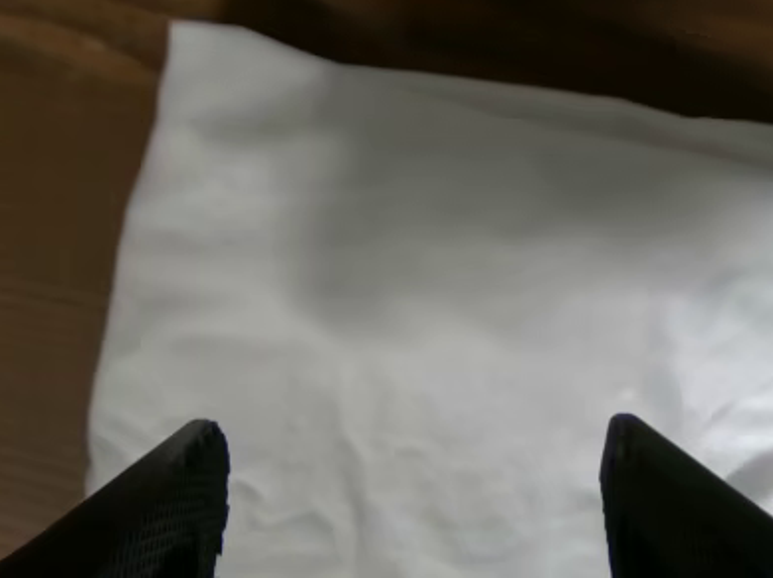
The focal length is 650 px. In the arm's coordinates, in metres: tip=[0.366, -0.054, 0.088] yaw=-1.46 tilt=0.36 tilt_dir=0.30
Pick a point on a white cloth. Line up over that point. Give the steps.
White cloth: pixel (448, 264)
Where the gripper would land: (413, 338)
Gap right in the image ≈ 0.008 m
Gap up in the image ≈ 0.018 m
Image right, in the arm's axes = (cos(yaw), sin(yaw)) = (cos(-1.46), sin(-1.46)) = (0.111, -0.994)
Image up, in the arm's axes = (-sin(yaw), cos(yaw)) = (0.994, 0.111)
Move = gap right × image right + gap up × image up = 0.008 × (0.111, -0.994) + 0.018 × (0.994, 0.111) = (0.019, -0.006) m
New position = tip + move = (0.366, -0.054) + (0.019, -0.006) = (0.385, -0.060) m
Distance to move = √(0.019² + (-0.006)²) = 0.01992 m
Lined up before the move (within 0.02 m)? 0.01992 < 0.02, so yes
